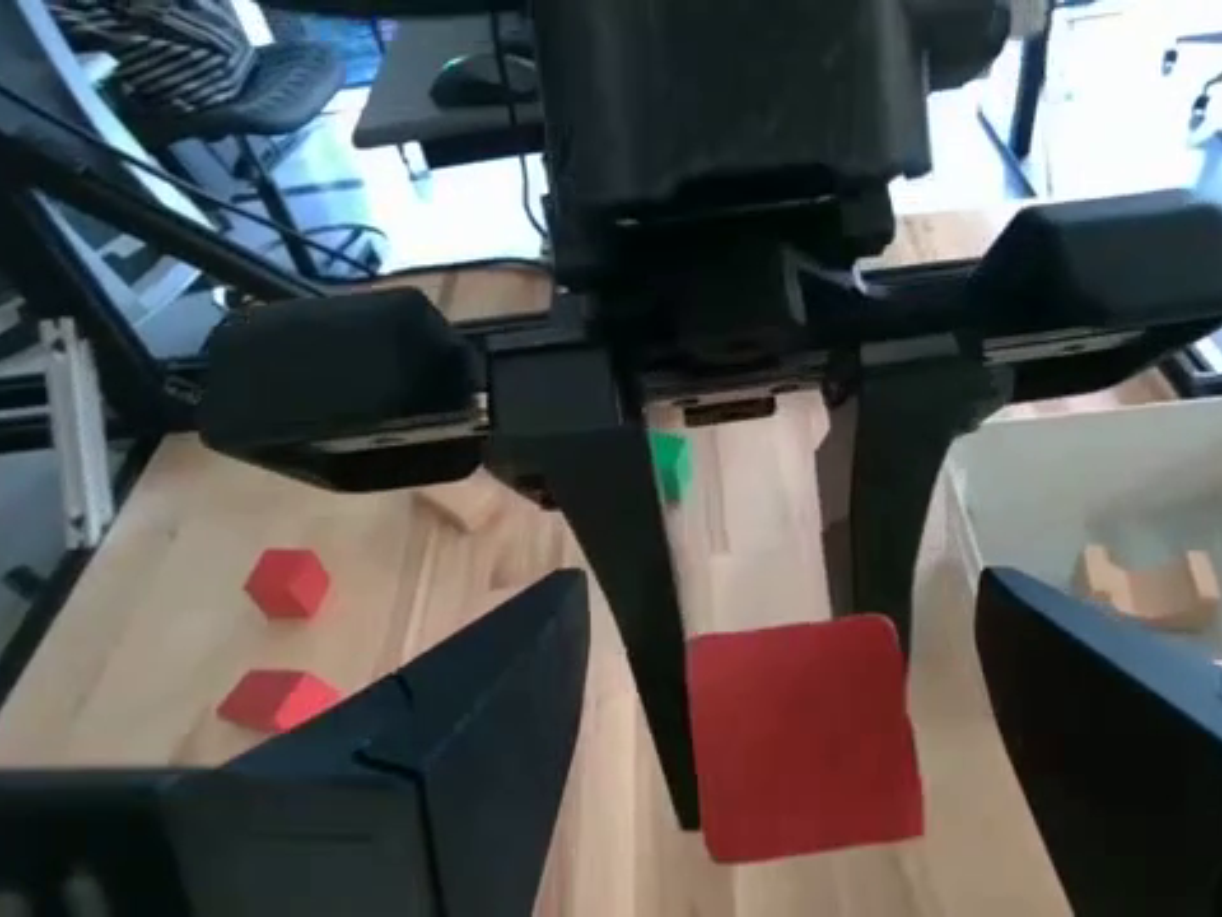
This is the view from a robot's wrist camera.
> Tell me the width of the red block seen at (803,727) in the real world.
3.3cm
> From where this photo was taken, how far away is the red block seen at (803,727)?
12.4cm
